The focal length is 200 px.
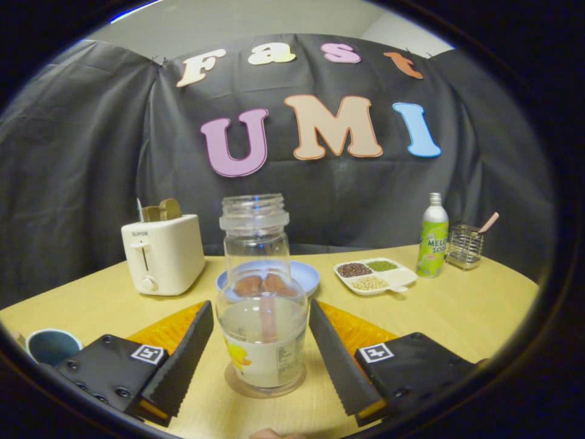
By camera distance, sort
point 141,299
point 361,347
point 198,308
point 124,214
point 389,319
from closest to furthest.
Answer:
point 361,347, point 198,308, point 389,319, point 141,299, point 124,214

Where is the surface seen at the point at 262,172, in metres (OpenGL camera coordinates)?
(-0.113, 0.210, -0.746)

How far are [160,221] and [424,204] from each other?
34.22 inches

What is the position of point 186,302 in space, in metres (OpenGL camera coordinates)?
(-0.190, -0.174, -0.299)

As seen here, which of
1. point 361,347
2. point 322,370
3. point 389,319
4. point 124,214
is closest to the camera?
point 361,347

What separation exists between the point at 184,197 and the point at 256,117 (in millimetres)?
513

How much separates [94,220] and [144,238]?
0.556 metres

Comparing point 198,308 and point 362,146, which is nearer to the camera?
point 198,308

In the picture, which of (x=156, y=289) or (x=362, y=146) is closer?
(x=156, y=289)

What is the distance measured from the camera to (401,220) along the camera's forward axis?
2.298 ft

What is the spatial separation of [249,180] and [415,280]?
676mm

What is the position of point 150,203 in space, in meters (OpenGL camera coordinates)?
(-0.698, 0.098, -0.807)

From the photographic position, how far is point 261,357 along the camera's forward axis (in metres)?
0.096

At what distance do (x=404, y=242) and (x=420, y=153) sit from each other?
16.47 inches

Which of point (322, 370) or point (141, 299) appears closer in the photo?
point (322, 370)

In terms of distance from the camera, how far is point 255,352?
95 millimetres

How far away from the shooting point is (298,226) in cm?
76.3

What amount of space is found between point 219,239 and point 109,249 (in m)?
0.515

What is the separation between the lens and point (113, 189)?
60.7cm

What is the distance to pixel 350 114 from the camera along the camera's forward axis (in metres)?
0.669

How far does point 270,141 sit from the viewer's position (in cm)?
72.2

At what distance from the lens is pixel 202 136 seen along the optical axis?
2.479ft

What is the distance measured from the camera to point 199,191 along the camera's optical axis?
0.789m
